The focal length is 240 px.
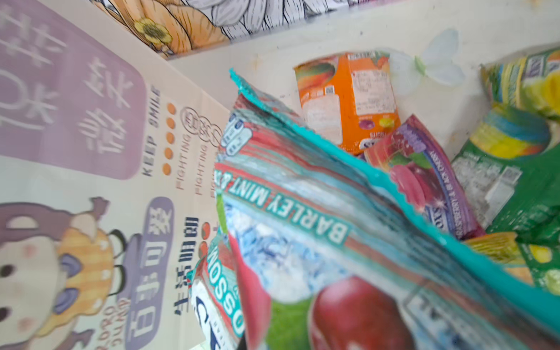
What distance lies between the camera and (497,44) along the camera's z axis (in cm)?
29.1

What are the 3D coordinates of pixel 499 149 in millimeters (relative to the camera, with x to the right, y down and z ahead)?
(204, -22, 219)

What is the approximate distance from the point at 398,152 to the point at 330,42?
0.717 feet

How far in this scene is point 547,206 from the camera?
0.20 m

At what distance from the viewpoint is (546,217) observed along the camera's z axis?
19.5 cm

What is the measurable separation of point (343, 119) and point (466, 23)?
20.8 centimetres

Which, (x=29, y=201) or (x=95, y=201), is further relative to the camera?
(x=95, y=201)

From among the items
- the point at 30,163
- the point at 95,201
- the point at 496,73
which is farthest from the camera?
the point at 496,73

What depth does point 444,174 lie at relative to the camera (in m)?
0.22

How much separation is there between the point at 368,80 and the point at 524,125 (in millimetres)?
156

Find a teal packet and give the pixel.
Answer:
(319,224)

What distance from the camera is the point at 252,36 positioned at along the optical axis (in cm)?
45.5

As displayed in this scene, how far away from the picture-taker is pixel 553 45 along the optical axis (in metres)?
0.27

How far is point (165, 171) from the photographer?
17.3 cm

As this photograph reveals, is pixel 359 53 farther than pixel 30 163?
Yes

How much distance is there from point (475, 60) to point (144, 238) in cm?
39.7

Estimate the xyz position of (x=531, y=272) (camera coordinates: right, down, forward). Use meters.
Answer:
(0.196, 0.071, 0.182)

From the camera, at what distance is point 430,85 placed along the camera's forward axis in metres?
0.30
